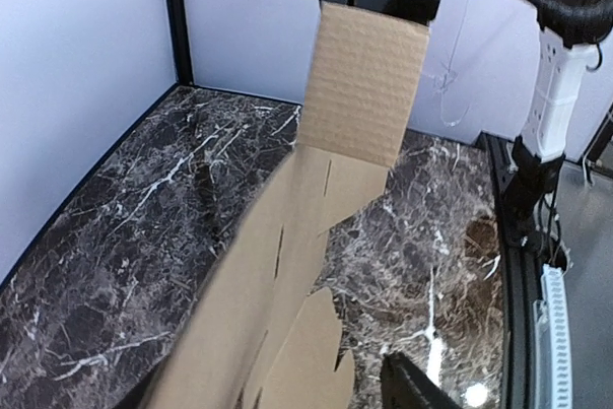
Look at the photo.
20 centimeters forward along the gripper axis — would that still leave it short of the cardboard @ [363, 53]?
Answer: no
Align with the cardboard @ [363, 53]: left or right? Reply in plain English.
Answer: Right, as far as I can tell.
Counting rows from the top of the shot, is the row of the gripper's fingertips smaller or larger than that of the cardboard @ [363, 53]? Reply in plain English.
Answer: The row number is larger for the gripper's fingertips.
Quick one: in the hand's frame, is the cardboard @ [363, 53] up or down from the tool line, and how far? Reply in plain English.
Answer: You'd move 8.4 centimeters up.
